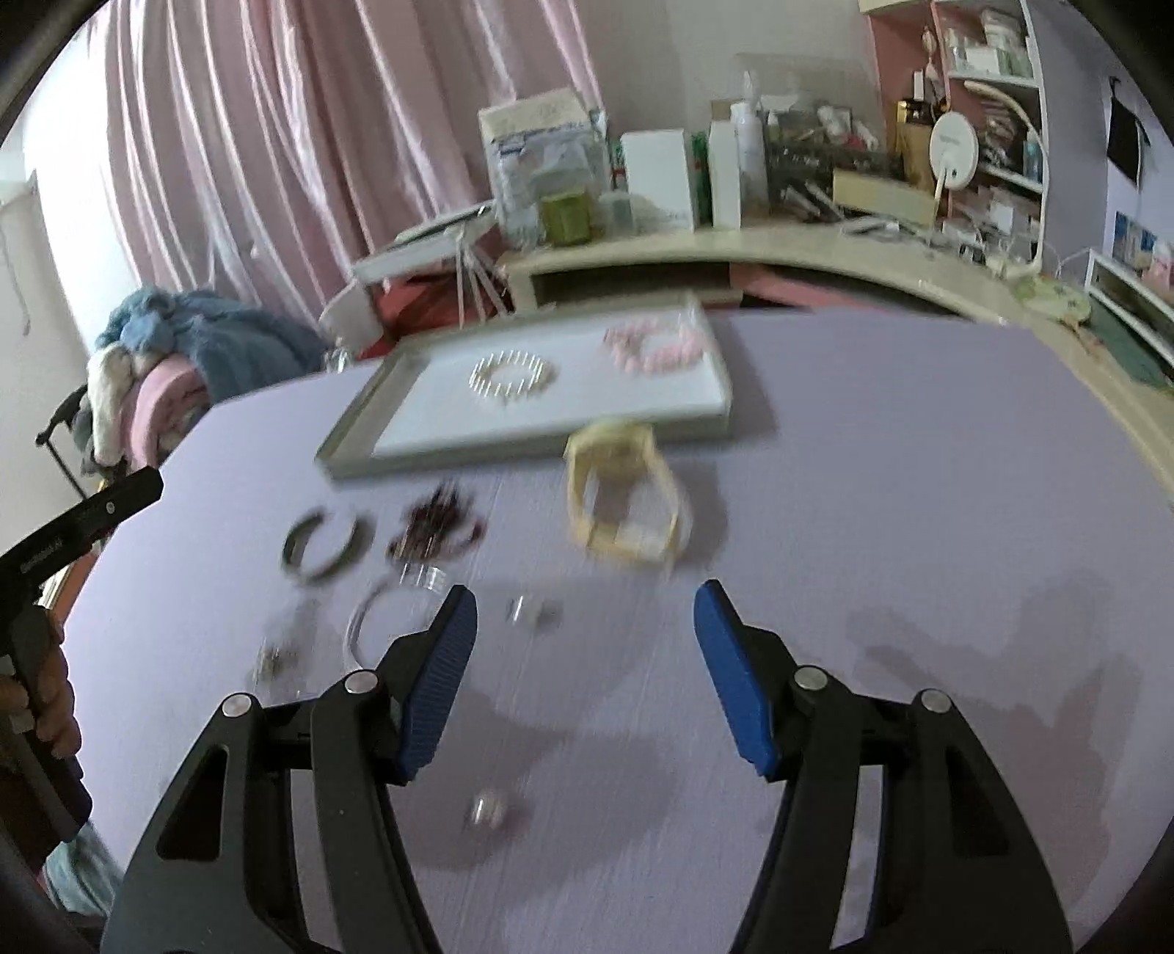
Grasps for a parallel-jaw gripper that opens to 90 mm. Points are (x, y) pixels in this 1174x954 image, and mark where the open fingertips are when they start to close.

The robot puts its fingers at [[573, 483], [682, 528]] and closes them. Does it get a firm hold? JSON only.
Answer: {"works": false, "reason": "too_narrow"}

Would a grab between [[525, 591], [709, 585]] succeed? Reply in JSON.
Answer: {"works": false, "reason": "slips"}

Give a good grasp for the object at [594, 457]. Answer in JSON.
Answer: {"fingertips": [[553, 519], [696, 500]]}

